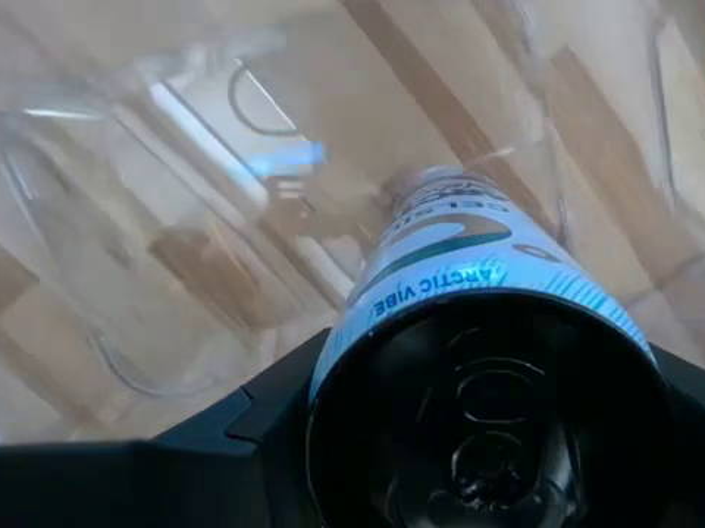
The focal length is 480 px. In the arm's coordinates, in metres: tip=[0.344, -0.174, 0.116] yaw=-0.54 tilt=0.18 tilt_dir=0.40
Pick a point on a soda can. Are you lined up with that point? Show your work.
Soda can: pixel (458, 286)
Going straight down, the gripper lands at: (470, 344)
Offset right in the picture ≈ -0.009 m
Offset up in the picture ≈ 0.025 m
Picture right, in the arm's axes = (cos(yaw), sin(yaw)) = (cos(-0.54), sin(-0.54)) = (0.858, -0.514)
Picture up, in the arm's axes = (-sin(yaw), cos(yaw)) = (0.514, 0.858)
Move = offset right × picture right + offset up × picture up = -0.009 × (0.858, -0.514) + 0.025 × (0.514, 0.858) = (0.005, 0.026) m
New position = tip + move = (0.344, -0.174) + (0.005, 0.026) = (0.349, -0.148) m
Distance to move = √(0.005² + 0.026²) = 0.026 m
Lined up (within 0.02 m)? 0.026 ≥ 0.02, so no
